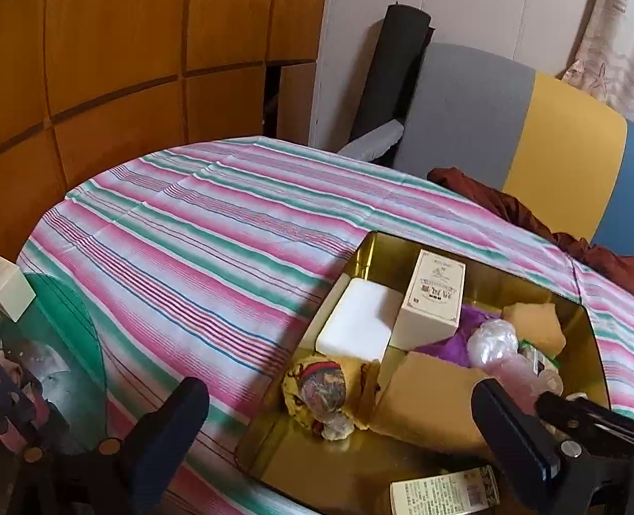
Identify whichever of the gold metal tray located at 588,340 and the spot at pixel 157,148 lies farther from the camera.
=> The spot at pixel 157,148.
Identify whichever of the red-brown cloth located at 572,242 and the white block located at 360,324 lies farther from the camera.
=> The red-brown cloth.
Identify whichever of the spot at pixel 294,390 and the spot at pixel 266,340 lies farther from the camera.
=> The spot at pixel 266,340.
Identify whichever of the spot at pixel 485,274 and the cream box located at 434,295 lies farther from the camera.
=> The spot at pixel 485,274.
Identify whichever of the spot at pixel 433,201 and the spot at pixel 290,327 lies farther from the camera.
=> The spot at pixel 433,201.
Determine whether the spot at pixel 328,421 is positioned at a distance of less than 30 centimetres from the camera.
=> Yes.
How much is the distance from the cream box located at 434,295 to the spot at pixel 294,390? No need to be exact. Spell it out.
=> Fifteen centimetres.
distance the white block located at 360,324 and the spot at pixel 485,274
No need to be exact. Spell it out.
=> Sixteen centimetres.
